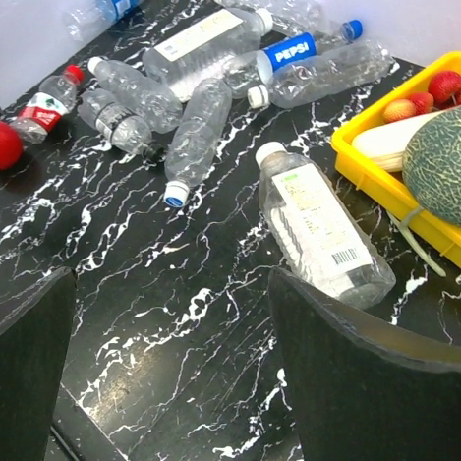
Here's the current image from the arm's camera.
<question>If the red cap near column 72, row 70 were picked up and set down right beside the labelled bottle near column 327, row 250, would it have moved mostly toward the camera or away from the camera?</question>
<answer>toward the camera</answer>
<question>To centre the labelled bottle near column 327, row 250 by extending the frame, which side should I extend, left or right?</question>
<answer>right</answer>
<question>Reading the photo row by row from the top, which of the labelled bottle near column 327, row 250 or the red cap near column 72, row 70 would you reach first?</question>
<answer>the red cap</answer>
<question>From the camera's view, the red cap near column 72, row 70 is not on which side of the labelled bottle near column 327, row 250: right or left?</question>
<answer>right</answer>
